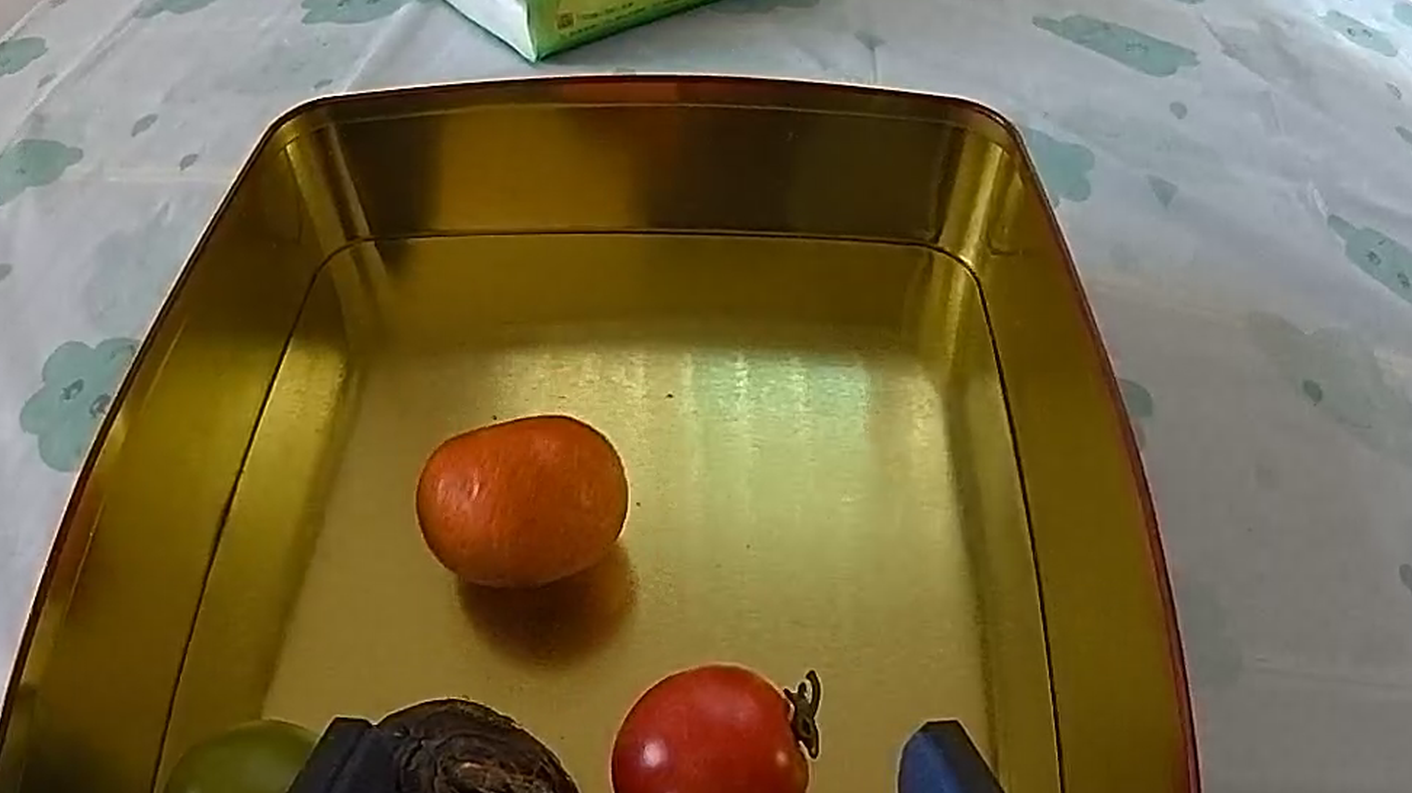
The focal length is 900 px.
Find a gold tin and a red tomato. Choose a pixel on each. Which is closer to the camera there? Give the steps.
Gold tin: pixel (818, 311), depth ≈ 21.2 cm
Red tomato: pixel (713, 744), depth ≈ 13.2 cm
Depths: 13.2 < 21.2
Closer: red tomato
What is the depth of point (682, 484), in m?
0.188
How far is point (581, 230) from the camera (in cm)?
22.5
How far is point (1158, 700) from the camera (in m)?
0.112
